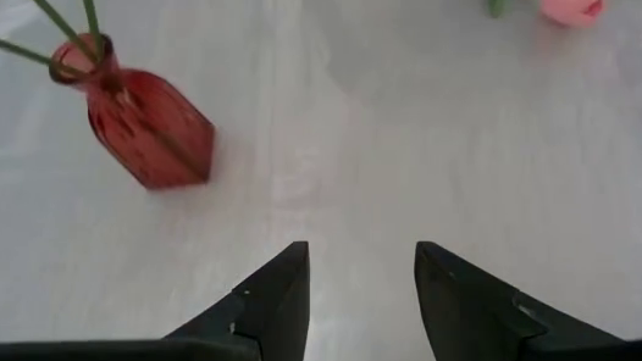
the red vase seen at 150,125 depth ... 25 centimeters
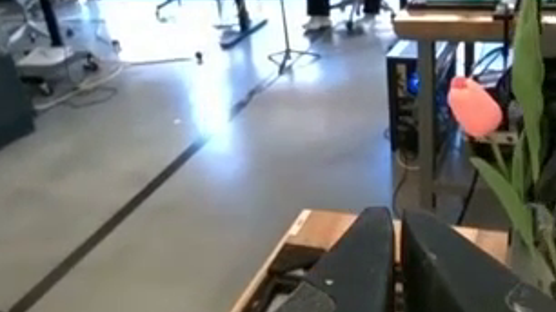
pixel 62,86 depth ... 412 centimeters
